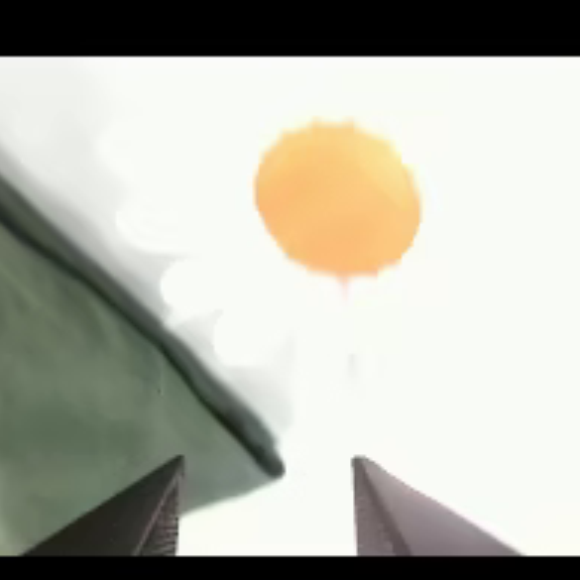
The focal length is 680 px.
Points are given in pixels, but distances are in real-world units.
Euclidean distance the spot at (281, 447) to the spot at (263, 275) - 7 cm.
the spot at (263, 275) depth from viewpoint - 19 cm.
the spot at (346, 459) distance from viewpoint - 22 cm.
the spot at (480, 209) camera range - 16 cm.
